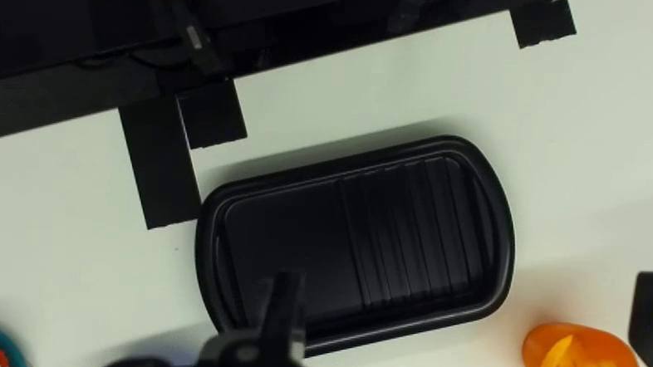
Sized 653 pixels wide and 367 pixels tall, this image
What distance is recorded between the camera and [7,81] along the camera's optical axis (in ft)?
4.19

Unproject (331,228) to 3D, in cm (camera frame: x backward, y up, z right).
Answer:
(-52.2, -3.9, 0.4)

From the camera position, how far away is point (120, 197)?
0.53m

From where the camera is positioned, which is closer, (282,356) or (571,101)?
(282,356)

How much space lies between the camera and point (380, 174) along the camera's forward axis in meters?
0.52

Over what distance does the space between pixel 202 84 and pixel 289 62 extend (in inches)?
3.01

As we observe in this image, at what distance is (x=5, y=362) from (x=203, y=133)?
0.827 ft

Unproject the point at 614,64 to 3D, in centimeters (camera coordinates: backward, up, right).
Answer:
(-51.6, 10.1, 24.5)

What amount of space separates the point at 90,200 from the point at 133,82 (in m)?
0.79

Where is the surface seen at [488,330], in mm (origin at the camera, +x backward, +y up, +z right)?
(-520, -129, 141)

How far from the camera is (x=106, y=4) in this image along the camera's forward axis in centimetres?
49.5

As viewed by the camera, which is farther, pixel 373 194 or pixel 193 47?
pixel 373 194

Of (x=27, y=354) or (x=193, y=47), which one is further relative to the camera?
(x=27, y=354)

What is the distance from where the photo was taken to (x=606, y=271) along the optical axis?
0.52m

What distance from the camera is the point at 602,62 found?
516mm

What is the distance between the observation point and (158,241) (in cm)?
52.7

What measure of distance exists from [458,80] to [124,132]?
28.7cm

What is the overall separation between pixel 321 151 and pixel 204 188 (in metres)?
0.10

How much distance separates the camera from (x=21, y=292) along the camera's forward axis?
0.53 meters

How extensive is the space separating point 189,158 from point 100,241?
105mm

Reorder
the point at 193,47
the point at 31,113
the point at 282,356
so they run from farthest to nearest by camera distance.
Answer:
the point at 31,113 → the point at 193,47 → the point at 282,356

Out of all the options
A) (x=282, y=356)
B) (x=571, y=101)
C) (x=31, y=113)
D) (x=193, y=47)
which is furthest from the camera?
(x=31, y=113)

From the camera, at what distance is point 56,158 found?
20.82 inches
